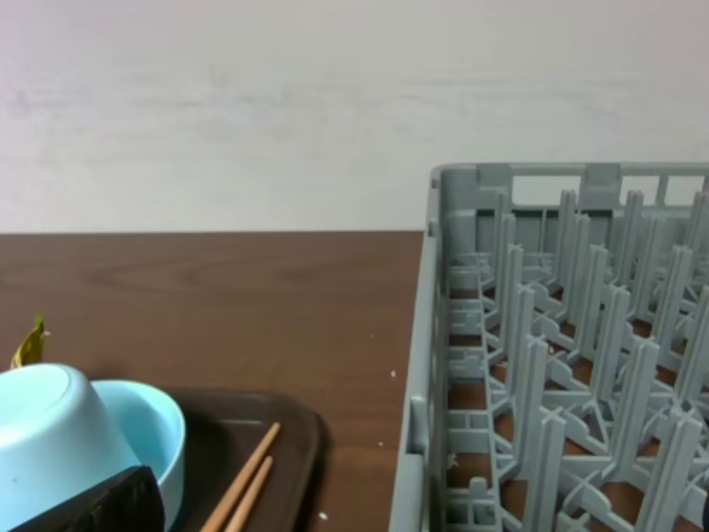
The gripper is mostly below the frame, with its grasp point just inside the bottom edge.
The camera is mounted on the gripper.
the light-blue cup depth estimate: 9.0in
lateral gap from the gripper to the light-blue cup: 6.3in left
